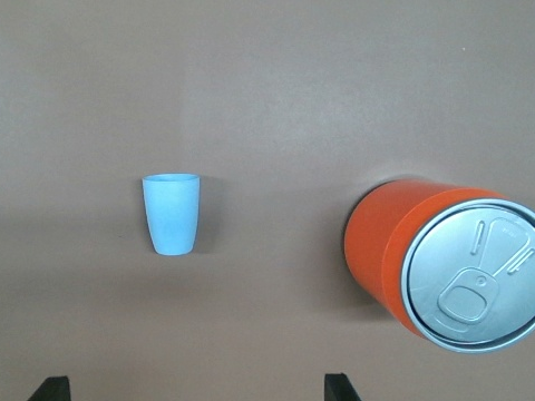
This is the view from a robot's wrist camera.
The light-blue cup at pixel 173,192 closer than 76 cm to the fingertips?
Yep.
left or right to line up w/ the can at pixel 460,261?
Right.
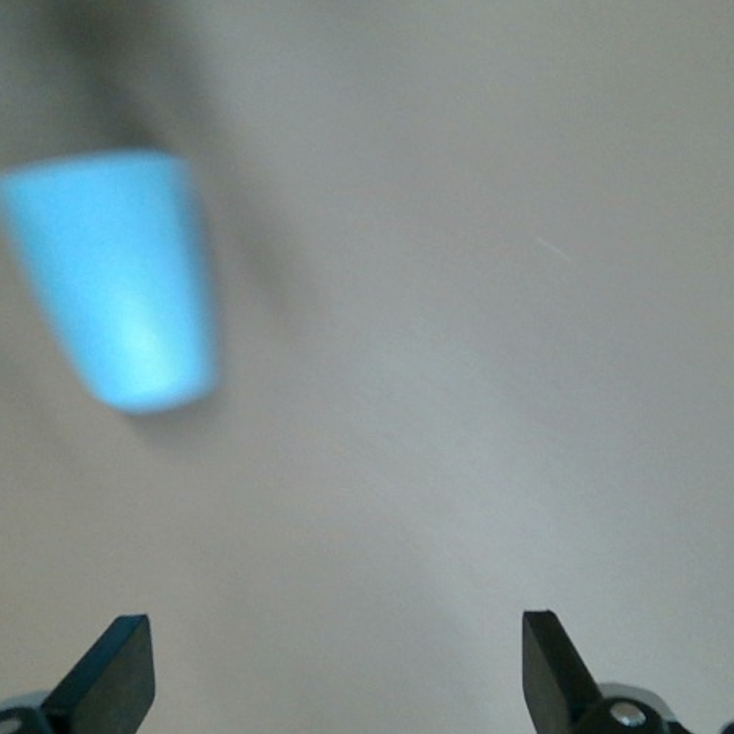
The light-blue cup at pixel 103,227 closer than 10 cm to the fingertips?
Nope.
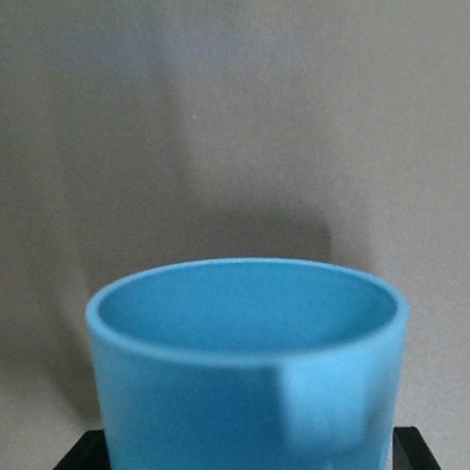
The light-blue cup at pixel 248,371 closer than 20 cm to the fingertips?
Yep.
